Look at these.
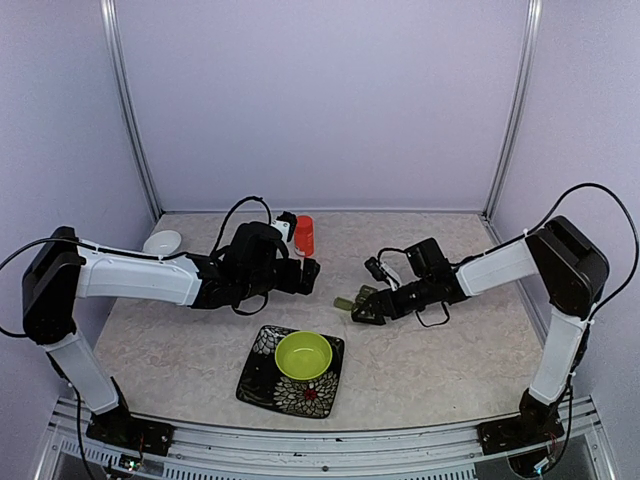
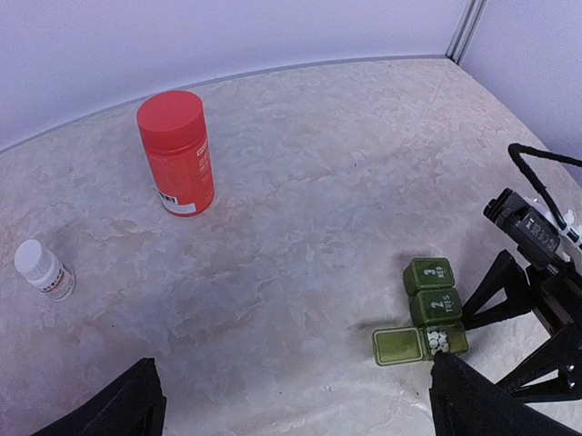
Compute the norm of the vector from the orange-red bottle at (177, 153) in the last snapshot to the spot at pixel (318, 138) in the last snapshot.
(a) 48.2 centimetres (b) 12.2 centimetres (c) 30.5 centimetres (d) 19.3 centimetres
d
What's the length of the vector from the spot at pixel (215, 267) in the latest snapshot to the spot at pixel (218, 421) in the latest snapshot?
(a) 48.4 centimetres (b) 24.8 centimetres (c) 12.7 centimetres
c
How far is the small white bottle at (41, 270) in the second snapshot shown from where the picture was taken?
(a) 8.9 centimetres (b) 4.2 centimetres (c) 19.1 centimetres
c
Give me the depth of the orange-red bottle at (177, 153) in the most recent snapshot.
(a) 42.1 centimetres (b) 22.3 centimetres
b
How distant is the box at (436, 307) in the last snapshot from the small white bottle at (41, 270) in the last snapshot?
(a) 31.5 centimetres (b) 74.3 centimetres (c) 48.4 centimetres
a
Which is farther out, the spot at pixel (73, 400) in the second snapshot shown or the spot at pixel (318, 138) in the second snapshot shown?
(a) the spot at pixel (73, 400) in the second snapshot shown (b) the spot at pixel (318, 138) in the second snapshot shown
b
